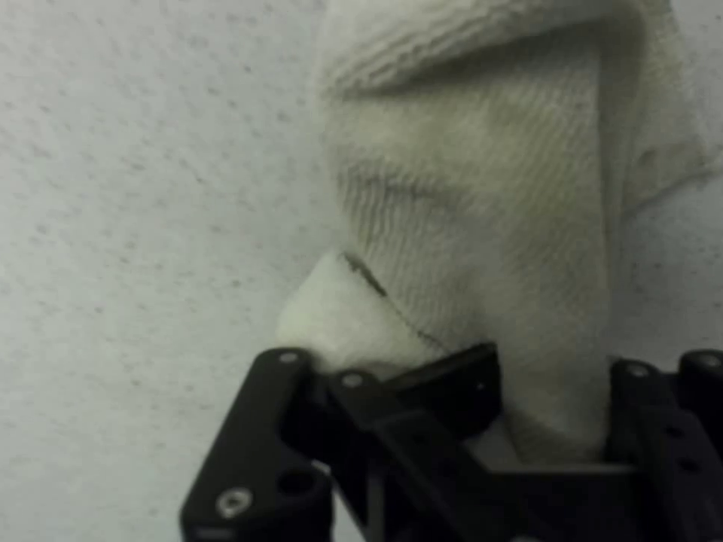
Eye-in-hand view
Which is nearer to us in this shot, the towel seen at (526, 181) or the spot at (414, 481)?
spot at (414, 481)
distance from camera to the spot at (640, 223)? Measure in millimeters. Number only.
166
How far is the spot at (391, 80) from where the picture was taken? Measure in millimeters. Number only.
122
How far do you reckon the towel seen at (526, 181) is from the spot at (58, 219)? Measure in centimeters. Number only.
15.1
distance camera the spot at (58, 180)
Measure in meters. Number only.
0.179
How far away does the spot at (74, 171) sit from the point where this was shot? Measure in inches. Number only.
7.0
